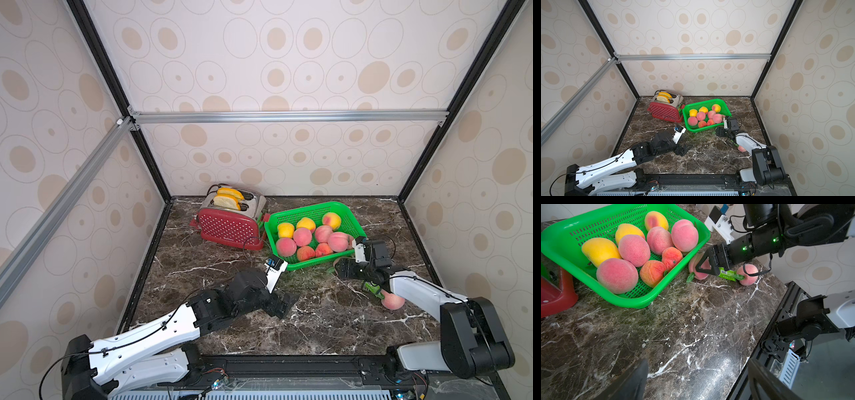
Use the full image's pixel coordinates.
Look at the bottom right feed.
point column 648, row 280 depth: 29.4 cm
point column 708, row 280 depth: 41.3 cm
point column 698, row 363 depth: 28.0 cm
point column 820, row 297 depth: 28.2 cm
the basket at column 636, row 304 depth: 20.8 cm
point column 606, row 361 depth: 23.5 cm
